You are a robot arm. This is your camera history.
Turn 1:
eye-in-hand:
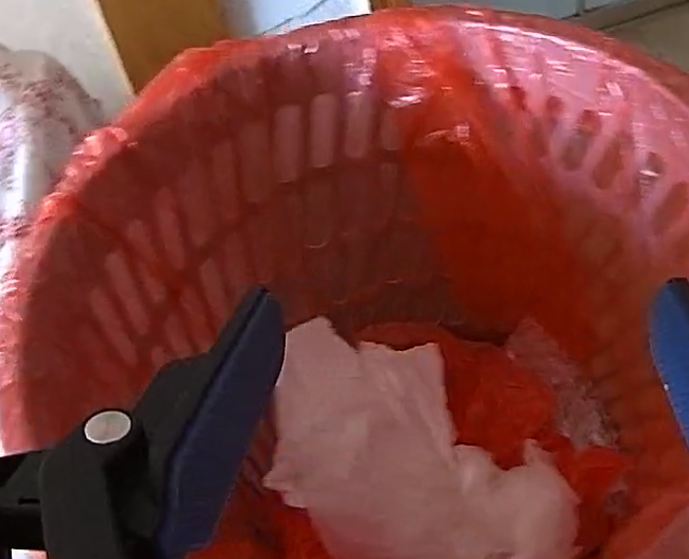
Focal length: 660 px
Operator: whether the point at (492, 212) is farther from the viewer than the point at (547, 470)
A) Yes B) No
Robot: A)
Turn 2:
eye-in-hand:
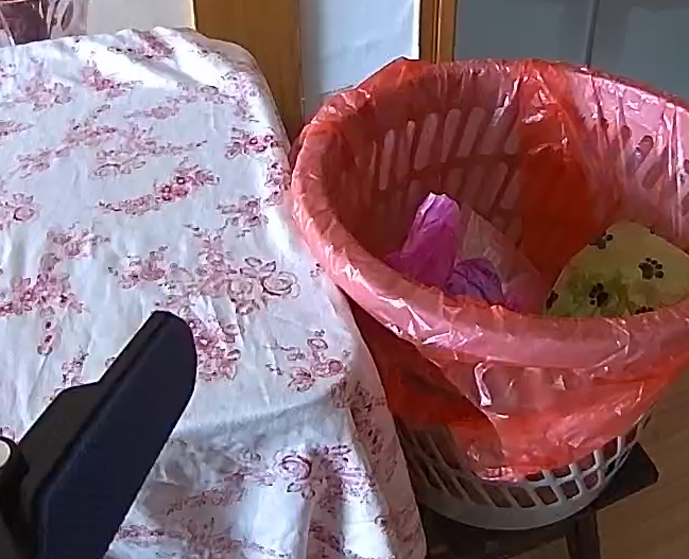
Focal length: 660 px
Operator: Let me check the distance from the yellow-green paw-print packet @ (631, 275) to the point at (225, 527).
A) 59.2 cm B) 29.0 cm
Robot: B)
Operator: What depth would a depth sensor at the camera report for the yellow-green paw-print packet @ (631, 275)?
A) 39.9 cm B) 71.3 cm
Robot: A)
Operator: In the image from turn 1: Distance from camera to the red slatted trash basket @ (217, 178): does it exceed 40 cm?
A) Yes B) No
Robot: B)
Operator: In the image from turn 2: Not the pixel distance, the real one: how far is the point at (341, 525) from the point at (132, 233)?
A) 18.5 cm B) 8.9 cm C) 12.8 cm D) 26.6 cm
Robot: A)
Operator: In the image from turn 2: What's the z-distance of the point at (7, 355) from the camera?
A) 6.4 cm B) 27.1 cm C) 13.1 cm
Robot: B)
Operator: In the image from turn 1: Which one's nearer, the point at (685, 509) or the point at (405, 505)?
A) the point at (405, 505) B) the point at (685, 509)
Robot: B)
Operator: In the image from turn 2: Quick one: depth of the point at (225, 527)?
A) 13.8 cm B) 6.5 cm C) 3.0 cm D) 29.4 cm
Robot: D)
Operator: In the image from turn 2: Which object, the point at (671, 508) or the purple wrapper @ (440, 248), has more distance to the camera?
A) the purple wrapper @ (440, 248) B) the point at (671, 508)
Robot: B)
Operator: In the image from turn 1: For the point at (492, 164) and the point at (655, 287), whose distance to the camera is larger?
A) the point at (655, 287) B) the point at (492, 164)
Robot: B)
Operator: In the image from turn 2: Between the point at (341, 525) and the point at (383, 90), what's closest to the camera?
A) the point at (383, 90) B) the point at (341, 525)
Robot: B)
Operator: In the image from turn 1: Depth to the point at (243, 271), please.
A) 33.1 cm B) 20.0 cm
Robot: A)
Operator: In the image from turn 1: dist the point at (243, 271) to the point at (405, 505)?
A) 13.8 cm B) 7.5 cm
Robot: A)
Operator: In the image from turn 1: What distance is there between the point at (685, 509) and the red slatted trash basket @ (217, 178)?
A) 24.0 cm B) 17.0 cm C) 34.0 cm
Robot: A)
